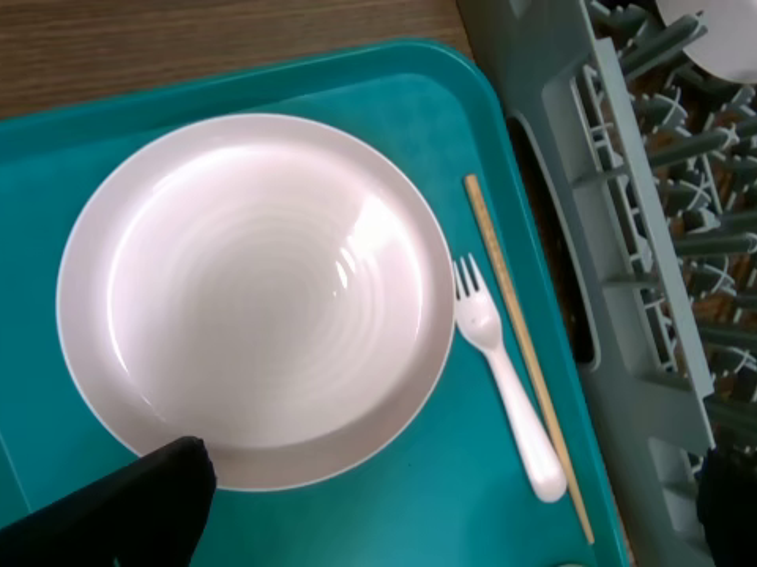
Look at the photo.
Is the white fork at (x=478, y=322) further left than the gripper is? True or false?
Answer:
False.
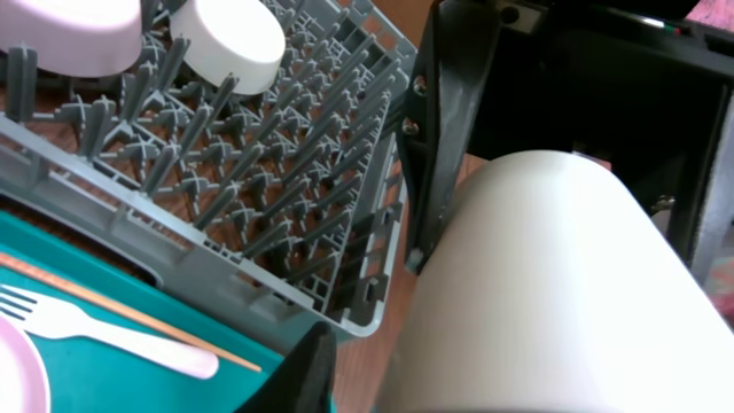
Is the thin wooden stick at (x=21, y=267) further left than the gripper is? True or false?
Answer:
True.
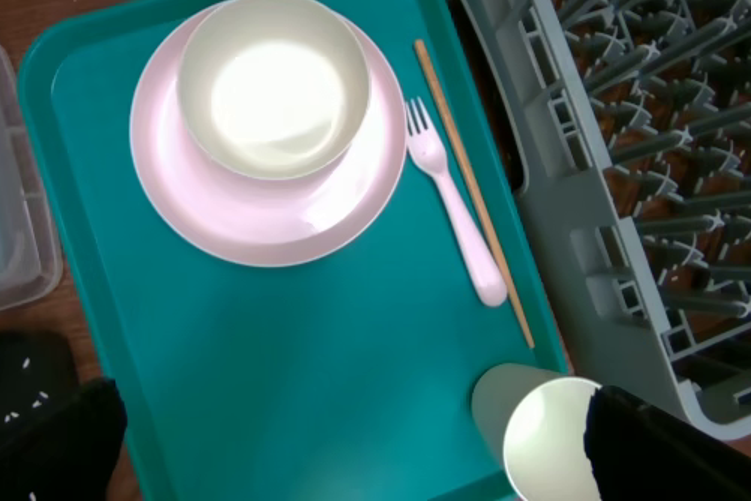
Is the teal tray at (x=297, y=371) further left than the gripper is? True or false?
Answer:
True.
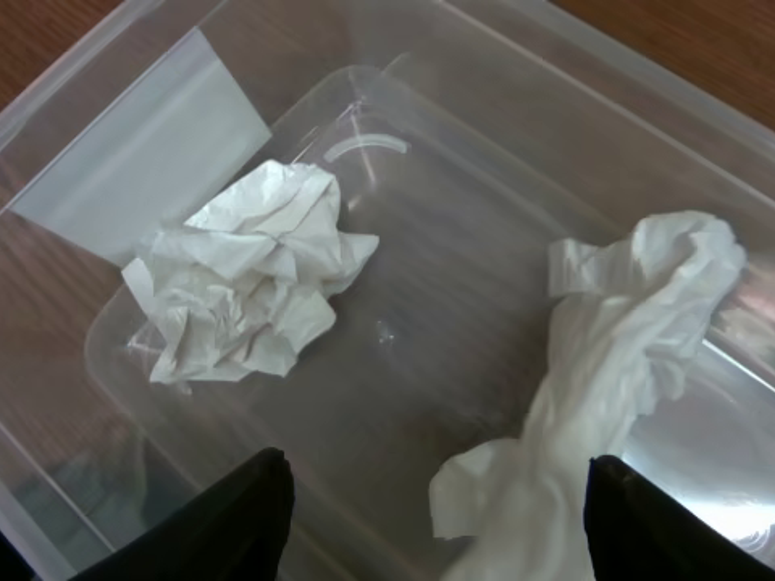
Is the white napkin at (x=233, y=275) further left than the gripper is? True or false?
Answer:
True.
